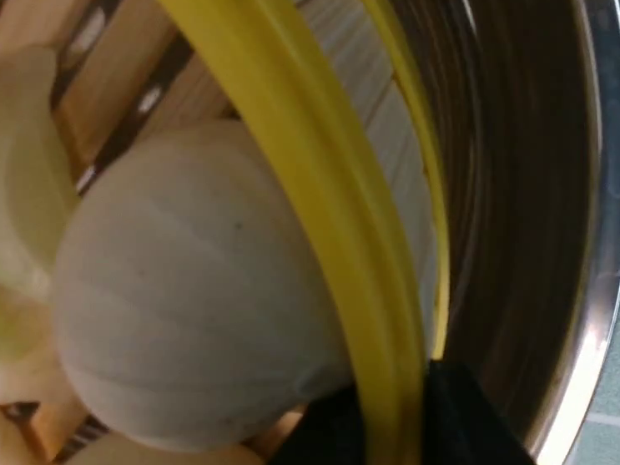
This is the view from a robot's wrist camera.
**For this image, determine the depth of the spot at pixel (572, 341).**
16.2 cm

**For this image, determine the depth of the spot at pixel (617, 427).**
21.4 cm

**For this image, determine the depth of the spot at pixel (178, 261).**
8.8 cm

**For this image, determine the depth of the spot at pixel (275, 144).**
7.4 cm

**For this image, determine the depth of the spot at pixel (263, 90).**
7.1 cm

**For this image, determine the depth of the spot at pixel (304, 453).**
8.7 cm

